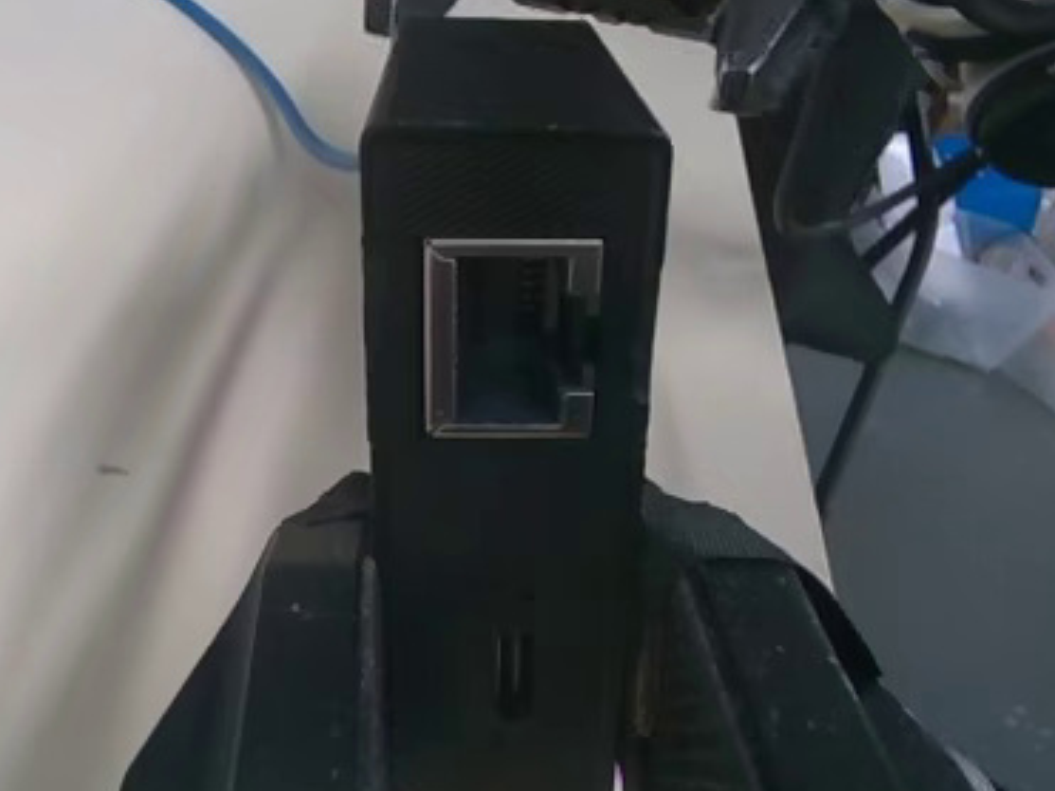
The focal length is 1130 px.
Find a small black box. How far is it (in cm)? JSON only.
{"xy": [516, 160], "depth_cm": 7.5}
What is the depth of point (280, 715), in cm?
6.7
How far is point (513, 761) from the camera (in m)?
0.087
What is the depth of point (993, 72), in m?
0.317
